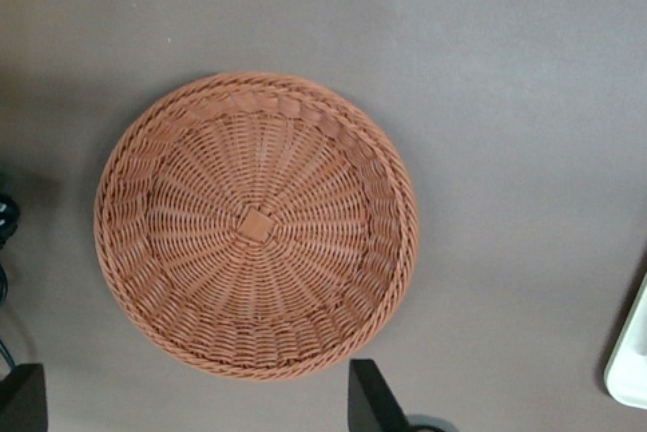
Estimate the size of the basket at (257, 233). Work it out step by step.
True span ~ 28.7 cm
Edge pixels: (95, 226), (416, 226)
Apparent span = 416 - 95 = 321 px
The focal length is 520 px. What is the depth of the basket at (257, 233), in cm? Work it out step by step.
Distance = focal length * true span / apparent span = 520 * 28.7 / 321 = 46.5 cm
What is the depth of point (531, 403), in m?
0.558
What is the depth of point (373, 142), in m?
0.436
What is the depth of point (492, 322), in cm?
53.6
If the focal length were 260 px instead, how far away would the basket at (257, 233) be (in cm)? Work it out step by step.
Distance = focal length * true span / apparent span = 260 * 28.7 / 321 = 23.2 cm
